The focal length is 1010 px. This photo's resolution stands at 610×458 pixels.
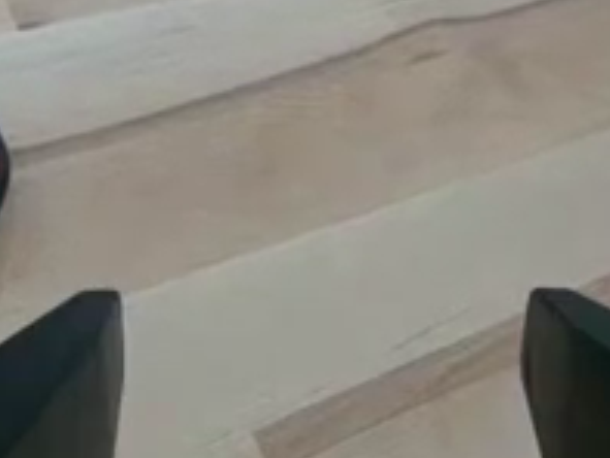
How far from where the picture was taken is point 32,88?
277mm

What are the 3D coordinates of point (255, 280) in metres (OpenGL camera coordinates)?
(-0.014, -0.013, -0.273)

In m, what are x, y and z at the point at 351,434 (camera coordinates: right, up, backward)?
(0.011, -0.052, -0.261)

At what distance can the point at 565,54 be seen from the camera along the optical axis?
35.7 cm

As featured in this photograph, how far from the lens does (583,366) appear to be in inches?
3.74

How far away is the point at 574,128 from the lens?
341 mm

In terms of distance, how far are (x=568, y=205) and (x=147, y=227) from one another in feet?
0.449

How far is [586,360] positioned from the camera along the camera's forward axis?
9.4 centimetres

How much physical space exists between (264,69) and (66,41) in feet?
0.201

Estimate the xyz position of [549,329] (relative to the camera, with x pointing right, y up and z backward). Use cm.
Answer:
(2.4, -1.0, -10.3)

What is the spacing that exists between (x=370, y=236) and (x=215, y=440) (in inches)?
3.06

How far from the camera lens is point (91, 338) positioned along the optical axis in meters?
0.090

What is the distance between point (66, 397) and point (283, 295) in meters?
0.193

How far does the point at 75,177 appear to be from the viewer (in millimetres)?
269

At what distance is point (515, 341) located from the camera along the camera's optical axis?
0.291 meters

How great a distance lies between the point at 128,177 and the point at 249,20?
7.4 centimetres

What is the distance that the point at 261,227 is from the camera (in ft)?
0.923
